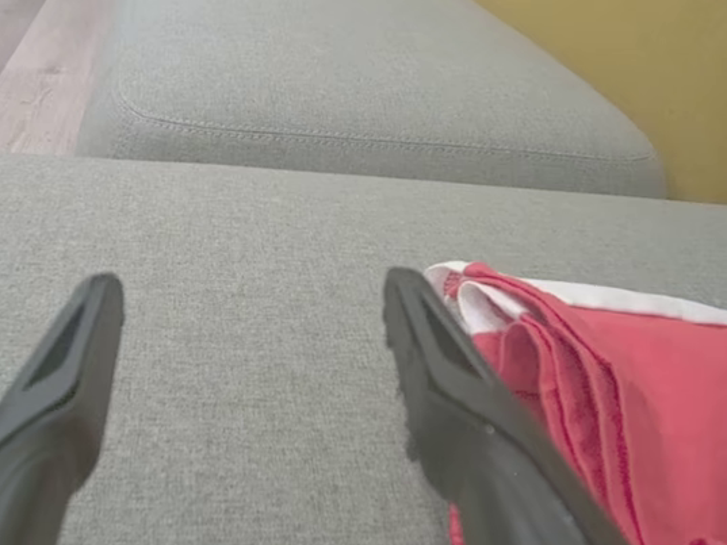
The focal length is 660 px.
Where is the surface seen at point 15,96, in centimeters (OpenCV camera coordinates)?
(-69.8, -35.6, 122.4)

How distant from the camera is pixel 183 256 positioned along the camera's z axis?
301 millimetres

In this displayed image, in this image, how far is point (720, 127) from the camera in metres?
0.689

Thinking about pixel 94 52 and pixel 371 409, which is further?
pixel 94 52

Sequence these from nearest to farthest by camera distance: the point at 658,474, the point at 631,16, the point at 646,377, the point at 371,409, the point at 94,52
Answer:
the point at 658,474 → the point at 646,377 → the point at 371,409 → the point at 631,16 → the point at 94,52

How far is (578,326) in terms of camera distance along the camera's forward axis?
0.192 m

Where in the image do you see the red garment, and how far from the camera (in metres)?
(683, 451), 0.196 metres

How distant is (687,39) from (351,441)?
2.181 ft

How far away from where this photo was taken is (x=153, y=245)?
30.4 centimetres

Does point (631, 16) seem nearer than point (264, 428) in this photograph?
No

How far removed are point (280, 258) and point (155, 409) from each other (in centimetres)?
11.0

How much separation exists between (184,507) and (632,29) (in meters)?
0.782

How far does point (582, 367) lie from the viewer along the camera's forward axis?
18.6 cm

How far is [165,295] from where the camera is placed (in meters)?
0.274

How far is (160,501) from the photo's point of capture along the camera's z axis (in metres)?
0.197

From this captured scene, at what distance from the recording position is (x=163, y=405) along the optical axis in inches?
8.92

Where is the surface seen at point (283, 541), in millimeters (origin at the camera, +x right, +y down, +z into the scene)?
(-24, 80, 198)

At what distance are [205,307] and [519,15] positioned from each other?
0.899 m
